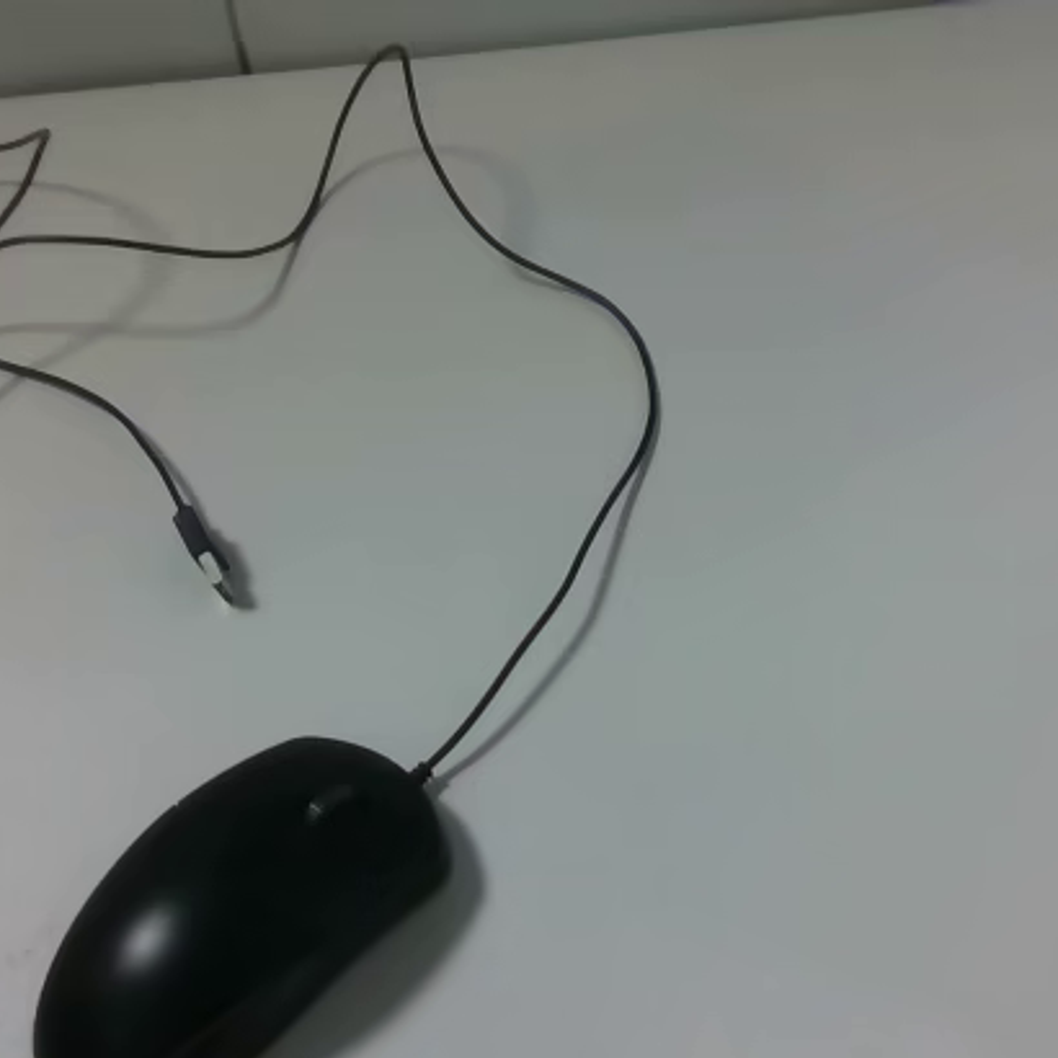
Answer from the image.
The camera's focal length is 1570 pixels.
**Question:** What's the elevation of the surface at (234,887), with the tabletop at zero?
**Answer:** About 4.0 centimeters.

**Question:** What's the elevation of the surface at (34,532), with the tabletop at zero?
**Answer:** About 0.0 centimeters.

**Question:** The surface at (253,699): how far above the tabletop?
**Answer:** About 0.0 centimeters.

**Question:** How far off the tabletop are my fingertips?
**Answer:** About 25.3 centimeters.

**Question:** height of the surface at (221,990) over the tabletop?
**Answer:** About 3.2 centimeters.

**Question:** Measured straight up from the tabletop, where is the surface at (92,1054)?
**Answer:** About 2.5 centimeters.

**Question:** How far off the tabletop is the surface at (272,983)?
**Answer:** About 2.8 centimeters.

